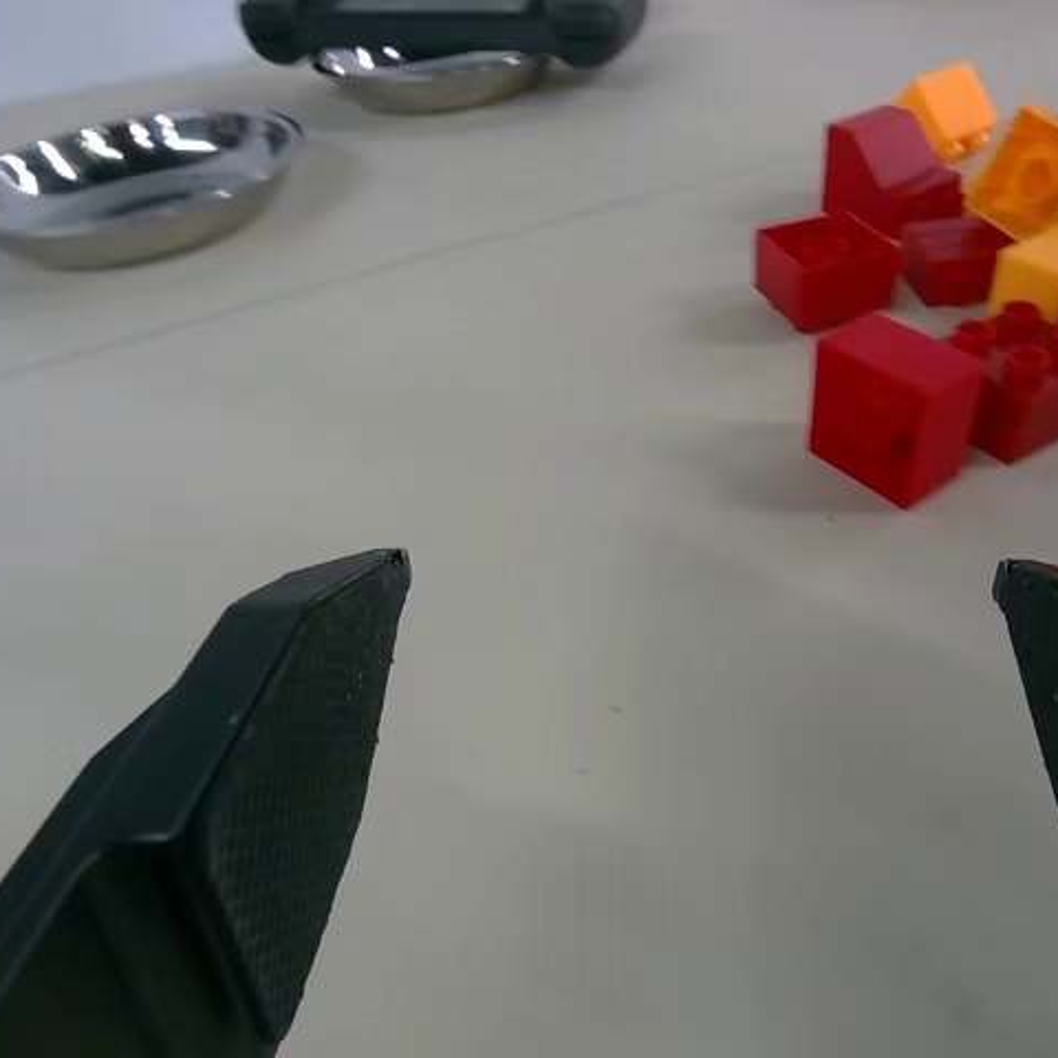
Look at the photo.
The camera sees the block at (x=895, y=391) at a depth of 18.4 cm.
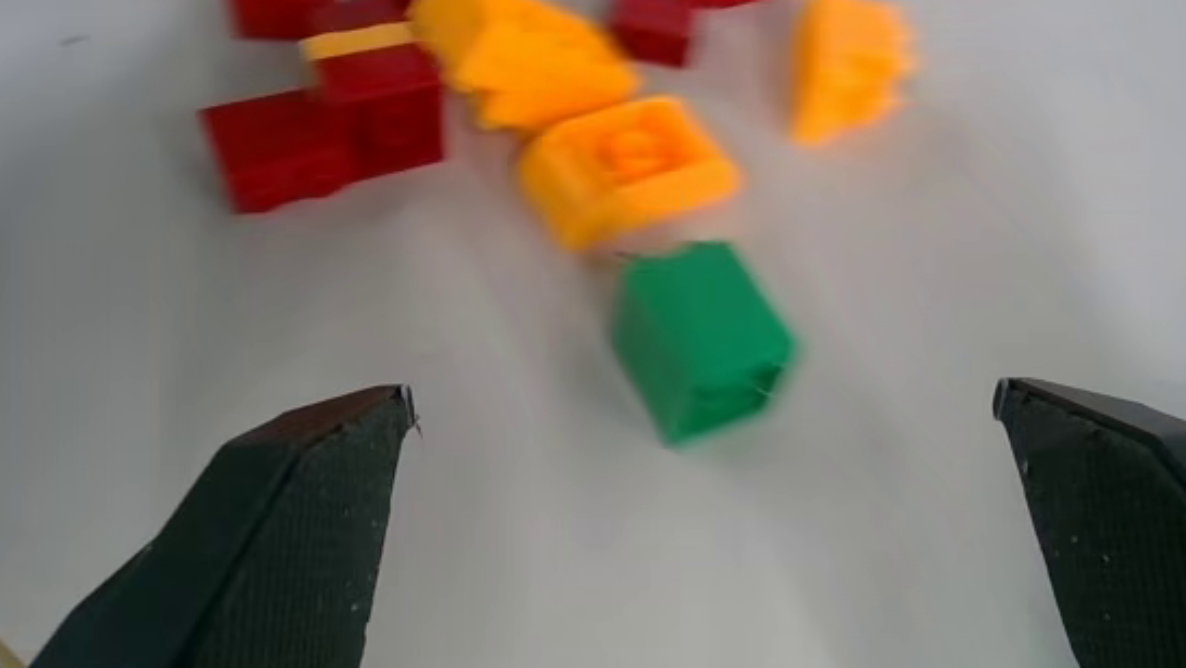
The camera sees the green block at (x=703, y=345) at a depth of 20.0 cm.
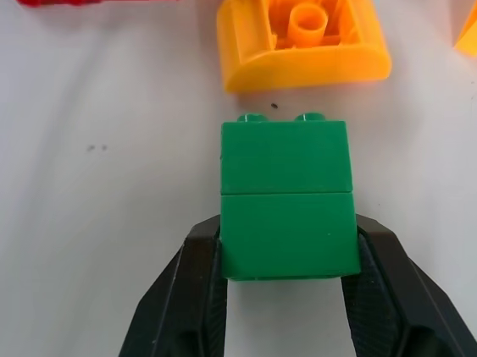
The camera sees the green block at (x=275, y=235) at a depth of 7.8 cm.
